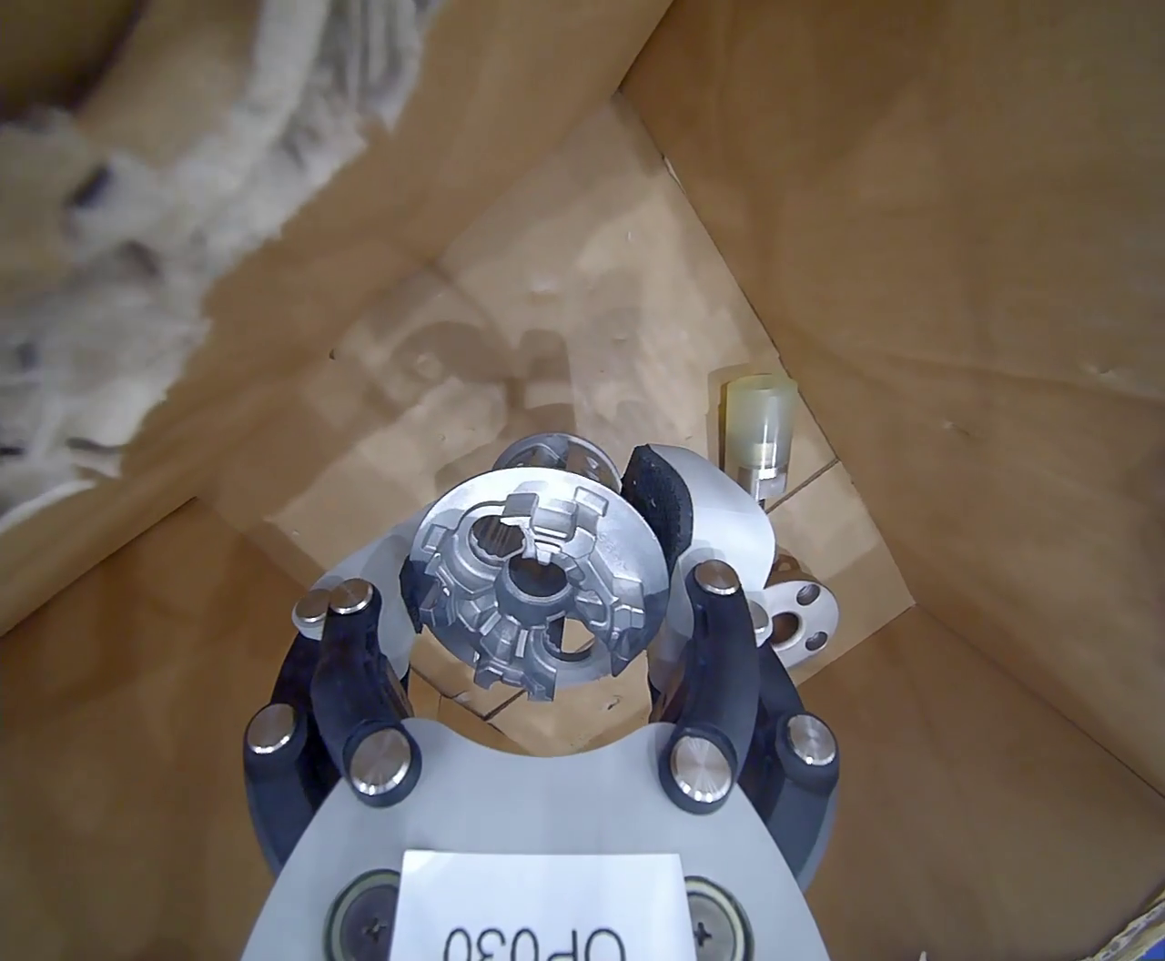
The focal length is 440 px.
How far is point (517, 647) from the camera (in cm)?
9.7
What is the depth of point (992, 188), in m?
0.062
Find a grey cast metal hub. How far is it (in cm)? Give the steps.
Position in the image: (515, 551)
Edge pixels: (457, 487), (622, 669)
Span in the image = sqrt((622 - 457)^2 + (669 - 487)^2) = 246 px
Physical span: about 5.4 cm
Distance from the camera = focal length * physical span / span in the image = 440 * 5.4 / 246 = 9.7 cm
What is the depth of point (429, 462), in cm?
17.6
